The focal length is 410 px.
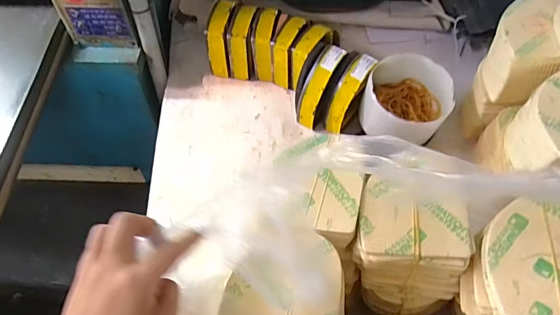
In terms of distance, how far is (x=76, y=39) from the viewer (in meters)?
0.667

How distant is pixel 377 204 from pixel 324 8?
524mm

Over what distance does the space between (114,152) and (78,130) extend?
12.0cm

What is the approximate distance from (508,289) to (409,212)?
0.356 ft

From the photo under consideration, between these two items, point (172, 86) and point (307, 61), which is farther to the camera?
point (172, 86)

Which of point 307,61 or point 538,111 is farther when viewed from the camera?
point 307,61

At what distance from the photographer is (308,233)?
0.403 meters

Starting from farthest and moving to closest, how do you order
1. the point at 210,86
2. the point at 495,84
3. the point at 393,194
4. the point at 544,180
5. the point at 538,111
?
the point at 210,86 → the point at 495,84 → the point at 538,111 → the point at 393,194 → the point at 544,180

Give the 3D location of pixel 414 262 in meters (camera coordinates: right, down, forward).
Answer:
(0.130, 0.103, 0.397)

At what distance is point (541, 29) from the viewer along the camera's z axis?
1.849 feet

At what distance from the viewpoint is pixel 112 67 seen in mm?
706

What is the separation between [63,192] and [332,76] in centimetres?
88.0

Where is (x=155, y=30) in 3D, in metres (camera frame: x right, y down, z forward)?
(-0.204, -0.206, 0.668)

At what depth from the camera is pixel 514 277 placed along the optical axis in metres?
0.378

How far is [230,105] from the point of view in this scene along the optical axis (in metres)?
0.725

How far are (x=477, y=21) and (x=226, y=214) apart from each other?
0.564 meters

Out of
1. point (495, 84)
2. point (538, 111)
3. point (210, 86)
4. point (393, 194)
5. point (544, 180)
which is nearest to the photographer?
point (544, 180)

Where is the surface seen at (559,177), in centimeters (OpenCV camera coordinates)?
(24.8, 1.8, 37.5)

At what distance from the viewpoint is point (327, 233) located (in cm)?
40.4

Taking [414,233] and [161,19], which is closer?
[414,233]

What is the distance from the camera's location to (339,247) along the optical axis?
1.425 feet

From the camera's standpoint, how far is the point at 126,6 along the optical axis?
24.00 inches

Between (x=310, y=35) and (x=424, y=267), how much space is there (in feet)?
1.362
